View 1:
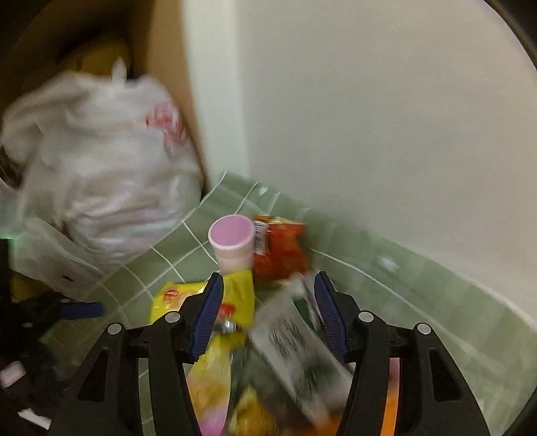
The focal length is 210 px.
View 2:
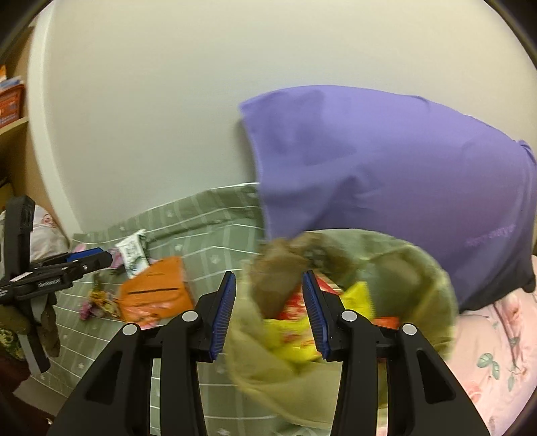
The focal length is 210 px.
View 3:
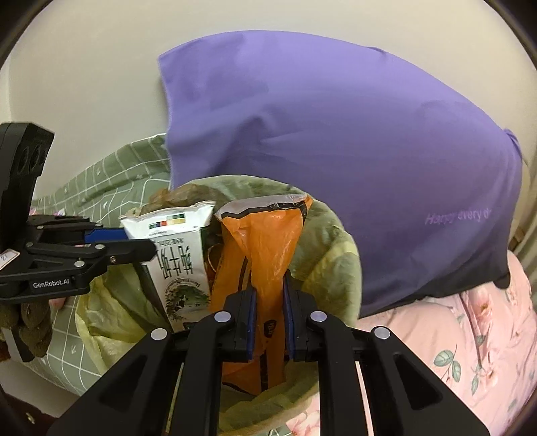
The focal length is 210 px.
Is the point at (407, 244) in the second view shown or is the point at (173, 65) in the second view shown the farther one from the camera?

the point at (173, 65) in the second view shown

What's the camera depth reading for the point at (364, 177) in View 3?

25.2 centimetres

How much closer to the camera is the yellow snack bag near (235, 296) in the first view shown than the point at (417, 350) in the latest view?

11.0 centimetres

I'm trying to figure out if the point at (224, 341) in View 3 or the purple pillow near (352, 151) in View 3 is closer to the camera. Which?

the point at (224, 341) in View 3

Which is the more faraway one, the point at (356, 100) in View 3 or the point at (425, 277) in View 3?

the point at (425, 277) in View 3

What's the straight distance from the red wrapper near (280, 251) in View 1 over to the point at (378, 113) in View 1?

15.9 centimetres

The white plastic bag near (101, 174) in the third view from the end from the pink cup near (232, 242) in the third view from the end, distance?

14.7 centimetres

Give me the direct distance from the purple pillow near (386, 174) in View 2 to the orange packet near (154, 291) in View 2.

40.3 centimetres

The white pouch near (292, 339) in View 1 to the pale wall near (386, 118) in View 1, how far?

19.3 centimetres

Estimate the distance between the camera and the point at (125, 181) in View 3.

32.7 centimetres

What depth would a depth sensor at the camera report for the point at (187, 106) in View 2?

32.2 centimetres

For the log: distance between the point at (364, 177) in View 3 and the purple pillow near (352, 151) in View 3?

4.1 centimetres

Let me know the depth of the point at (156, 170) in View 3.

32.4 centimetres

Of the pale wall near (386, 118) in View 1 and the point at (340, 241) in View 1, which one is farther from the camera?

the point at (340, 241) in View 1

